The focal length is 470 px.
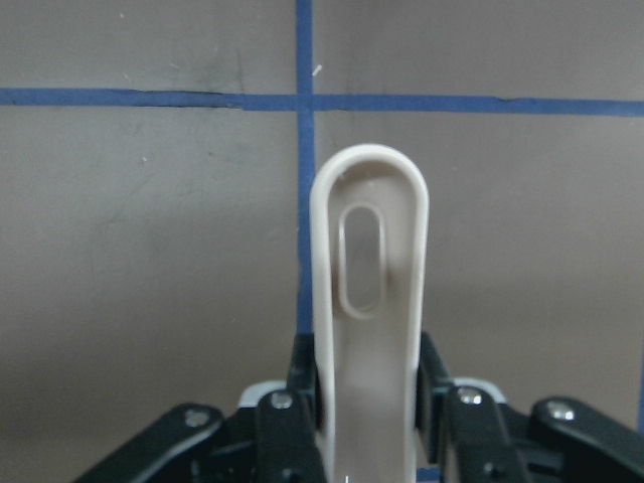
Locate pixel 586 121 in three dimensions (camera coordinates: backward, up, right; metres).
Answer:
(-0.302, 0.077, 0.165)

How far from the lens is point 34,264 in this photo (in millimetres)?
279

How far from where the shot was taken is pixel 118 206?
11.06 inches

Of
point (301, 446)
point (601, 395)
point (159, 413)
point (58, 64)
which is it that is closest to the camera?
point (301, 446)

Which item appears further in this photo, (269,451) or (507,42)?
(507,42)

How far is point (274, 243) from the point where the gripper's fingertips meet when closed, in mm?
144

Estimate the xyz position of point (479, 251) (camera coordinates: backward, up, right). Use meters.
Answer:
(-0.303, -0.007, 0.096)

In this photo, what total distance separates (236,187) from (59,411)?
175 millimetres

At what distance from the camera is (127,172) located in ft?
0.918

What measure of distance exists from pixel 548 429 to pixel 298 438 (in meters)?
0.054

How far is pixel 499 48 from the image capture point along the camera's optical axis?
29.3 centimetres

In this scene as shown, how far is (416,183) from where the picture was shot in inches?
5.30

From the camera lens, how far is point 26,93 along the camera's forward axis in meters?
0.271

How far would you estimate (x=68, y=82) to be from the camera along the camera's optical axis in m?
0.273

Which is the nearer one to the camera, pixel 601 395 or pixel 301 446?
pixel 301 446

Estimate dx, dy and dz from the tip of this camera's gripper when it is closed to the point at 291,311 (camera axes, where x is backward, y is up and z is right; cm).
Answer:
(-13.6, -0.6, -3.6)

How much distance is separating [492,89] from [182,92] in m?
0.190

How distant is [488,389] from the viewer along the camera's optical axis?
0.387 feet

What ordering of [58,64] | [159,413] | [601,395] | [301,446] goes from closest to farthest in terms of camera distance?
[301,446]
[58,64]
[159,413]
[601,395]

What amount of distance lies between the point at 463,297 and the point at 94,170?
0.241m

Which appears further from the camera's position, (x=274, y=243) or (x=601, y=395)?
(x=601, y=395)

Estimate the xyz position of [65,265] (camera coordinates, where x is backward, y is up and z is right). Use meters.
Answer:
(-0.281, -0.015, -0.158)

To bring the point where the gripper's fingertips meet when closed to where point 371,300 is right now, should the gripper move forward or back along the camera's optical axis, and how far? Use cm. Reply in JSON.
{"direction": "forward", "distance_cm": 14.0}

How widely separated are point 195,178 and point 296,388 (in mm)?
195

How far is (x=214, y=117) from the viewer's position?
0.282 meters

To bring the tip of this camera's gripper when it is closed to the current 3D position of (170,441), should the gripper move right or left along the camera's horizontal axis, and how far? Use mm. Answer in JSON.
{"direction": "left", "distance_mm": 43}

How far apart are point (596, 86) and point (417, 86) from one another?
11.7cm
